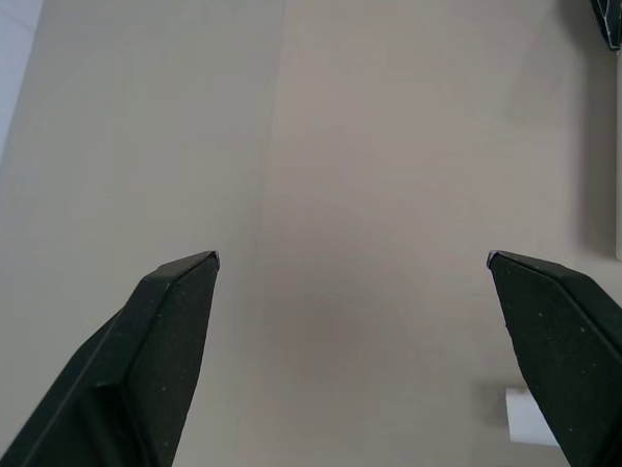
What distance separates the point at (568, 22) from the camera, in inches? 10.1 inches.
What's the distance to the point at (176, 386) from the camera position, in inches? 2.9 inches.
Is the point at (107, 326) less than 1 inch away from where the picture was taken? No.
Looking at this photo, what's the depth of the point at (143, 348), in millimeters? 62 millimeters.
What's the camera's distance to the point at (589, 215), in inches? 8.9 inches.
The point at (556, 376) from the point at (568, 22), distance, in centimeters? 26.9 centimeters.
